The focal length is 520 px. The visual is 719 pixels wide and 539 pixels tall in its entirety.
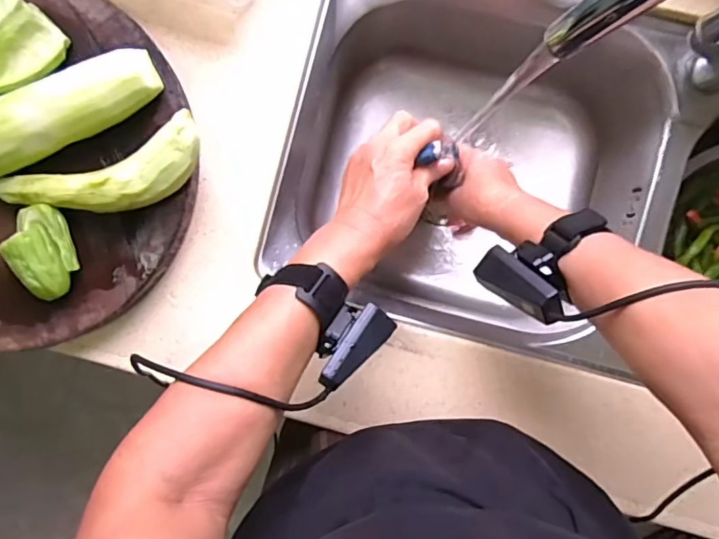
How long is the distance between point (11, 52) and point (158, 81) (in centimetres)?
14.5

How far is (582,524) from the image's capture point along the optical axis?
1.204 ft

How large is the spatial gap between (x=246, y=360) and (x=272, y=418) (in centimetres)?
4.5

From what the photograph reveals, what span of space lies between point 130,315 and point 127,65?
0.827 feet

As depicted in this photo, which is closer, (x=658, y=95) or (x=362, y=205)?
(x=362, y=205)

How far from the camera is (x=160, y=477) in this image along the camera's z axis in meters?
0.286

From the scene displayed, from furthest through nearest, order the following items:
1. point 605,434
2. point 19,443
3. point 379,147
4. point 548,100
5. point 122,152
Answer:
point 19,443 → point 548,100 → point 605,434 → point 122,152 → point 379,147

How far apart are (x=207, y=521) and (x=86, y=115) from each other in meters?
0.361

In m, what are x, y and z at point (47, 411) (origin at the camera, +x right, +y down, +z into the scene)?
(-0.859, 0.391, 1.375)

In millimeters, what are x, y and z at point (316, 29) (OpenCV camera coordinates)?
(-47, -254, 555)

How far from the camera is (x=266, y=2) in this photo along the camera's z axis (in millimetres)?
548

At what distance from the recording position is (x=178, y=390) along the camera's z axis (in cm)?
32.4

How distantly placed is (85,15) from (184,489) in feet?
1.522

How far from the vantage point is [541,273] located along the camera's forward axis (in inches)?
15.76

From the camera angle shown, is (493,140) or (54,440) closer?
(493,140)

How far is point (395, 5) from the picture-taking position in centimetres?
58.5

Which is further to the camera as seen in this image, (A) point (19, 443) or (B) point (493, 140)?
(A) point (19, 443)

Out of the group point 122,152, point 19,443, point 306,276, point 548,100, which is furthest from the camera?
point 19,443

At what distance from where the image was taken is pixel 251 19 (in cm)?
54.9

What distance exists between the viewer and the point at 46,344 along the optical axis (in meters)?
0.504

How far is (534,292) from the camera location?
15.65 inches

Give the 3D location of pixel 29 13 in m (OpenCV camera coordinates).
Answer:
(-0.307, -0.239, 0.464)

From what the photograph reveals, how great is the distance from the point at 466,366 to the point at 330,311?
0.744ft
